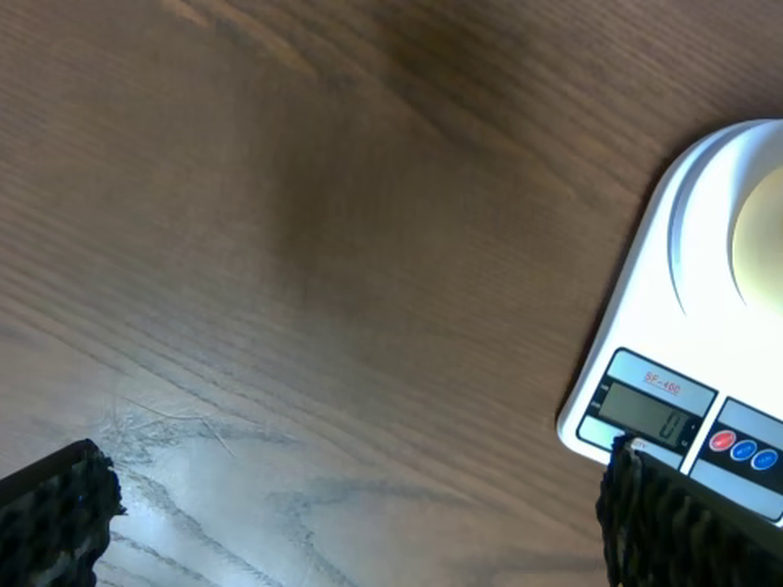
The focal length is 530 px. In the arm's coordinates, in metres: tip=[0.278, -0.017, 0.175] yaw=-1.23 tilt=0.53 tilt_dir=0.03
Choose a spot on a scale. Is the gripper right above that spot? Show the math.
Scale: pixel (708, 380)
Spot straight below the gripper: (299, 374)
Error right in the picture ≈ 0.223 m
Error up in the picture ≈ -0.004 m
Picture right, in the arm's axes = (cos(yaw), sin(yaw)) = (cos(-1.23), sin(-1.23)) = (0.334, -0.942)
Picture up, in the arm's axes = (-sin(yaw), cos(yaw)) = (0.942, 0.334)
Move = error right × picture right + error up × picture up = 0.223 × (0.334, -0.942) + (-0.004) × (0.942, 0.334) = (0.071, -0.211) m
Target = tip + move = (0.278, -0.017) + (0.071, -0.211) = (0.349, -0.228) m
Length of the move = √(0.071² + (-0.211)²) = 0.223 m
Lined up (within 0.02 m)? 0.223 ≥ 0.02, so no
